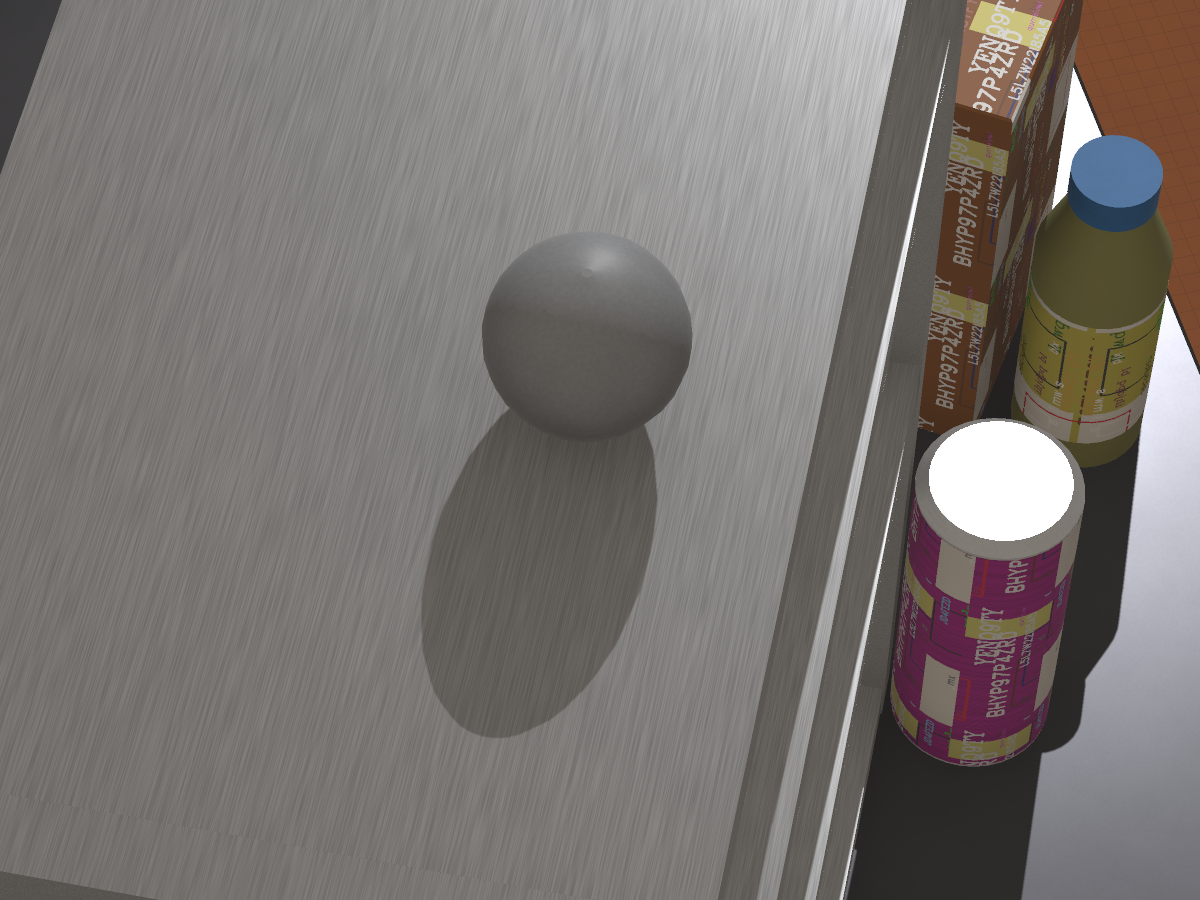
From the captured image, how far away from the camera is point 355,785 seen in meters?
0.791

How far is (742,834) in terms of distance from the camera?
996 millimetres

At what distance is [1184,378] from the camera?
1541 mm

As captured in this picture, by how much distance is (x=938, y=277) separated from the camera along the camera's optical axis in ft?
4.773

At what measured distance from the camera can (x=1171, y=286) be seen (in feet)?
8.484

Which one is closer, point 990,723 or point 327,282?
point 327,282

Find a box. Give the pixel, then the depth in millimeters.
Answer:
[995,194], 1409 millimeters

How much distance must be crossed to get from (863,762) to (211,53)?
0.599 meters

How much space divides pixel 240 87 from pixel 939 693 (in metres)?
0.583

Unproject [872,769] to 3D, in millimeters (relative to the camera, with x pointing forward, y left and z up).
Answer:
(1450, -91, -106)

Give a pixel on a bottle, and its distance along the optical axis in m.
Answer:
(1095, 303), 1.441 m

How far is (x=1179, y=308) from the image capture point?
2577 millimetres

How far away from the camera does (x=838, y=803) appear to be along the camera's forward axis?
1425mm

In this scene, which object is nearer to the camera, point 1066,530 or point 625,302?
point 625,302

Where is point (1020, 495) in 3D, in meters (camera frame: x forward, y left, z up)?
(1.351, -0.130, -0.014)

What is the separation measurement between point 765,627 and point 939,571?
1.826 feet

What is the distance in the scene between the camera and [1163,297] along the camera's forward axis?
1.459 meters

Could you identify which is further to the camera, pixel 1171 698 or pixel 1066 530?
pixel 1171 698

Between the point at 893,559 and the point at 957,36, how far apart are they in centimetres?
25.8
